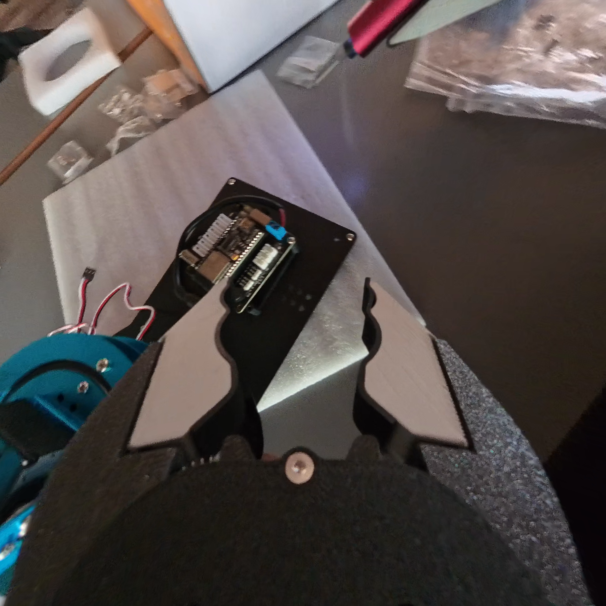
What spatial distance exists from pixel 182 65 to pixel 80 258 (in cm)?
24.7

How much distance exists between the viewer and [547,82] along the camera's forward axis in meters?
0.204

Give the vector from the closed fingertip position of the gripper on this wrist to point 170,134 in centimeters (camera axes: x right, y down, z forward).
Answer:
(-14.2, -16.7, 12.0)

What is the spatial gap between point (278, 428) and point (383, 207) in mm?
192

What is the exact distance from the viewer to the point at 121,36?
342 mm

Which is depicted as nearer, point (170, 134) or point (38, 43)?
point (170, 134)

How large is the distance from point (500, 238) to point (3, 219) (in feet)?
1.684

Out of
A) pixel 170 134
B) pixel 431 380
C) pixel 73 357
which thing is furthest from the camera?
pixel 170 134

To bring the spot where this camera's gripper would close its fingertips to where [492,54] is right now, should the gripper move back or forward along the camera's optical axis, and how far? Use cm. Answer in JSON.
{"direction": "forward", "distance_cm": 6.8}

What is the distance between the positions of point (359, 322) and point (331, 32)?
0.308 metres

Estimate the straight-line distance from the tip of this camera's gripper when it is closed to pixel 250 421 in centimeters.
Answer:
11.2

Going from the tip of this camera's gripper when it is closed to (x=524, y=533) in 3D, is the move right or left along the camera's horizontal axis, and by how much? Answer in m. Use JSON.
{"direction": "right", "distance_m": 0.040}

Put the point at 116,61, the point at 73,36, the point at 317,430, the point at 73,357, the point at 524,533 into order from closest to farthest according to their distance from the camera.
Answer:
the point at 524,533 → the point at 73,357 → the point at 317,430 → the point at 116,61 → the point at 73,36

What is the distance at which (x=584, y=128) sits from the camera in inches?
7.59

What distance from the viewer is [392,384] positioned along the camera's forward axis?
0.074 metres

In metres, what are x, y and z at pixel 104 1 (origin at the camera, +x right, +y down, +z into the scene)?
(-0.288, -0.438, 0.370)

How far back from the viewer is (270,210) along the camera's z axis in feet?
0.704

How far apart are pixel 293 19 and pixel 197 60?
11.1 centimetres

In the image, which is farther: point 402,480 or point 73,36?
point 73,36

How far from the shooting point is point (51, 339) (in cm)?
14.3

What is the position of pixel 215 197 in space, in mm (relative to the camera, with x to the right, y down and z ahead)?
(-78, -95, 228)

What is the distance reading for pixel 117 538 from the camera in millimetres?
42

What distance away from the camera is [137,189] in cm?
26.3

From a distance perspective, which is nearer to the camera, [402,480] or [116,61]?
[402,480]

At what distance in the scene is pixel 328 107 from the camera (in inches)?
9.63

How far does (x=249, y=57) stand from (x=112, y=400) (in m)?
0.352

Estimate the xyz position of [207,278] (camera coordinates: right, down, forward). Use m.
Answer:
(-0.066, -0.017, 0.175)
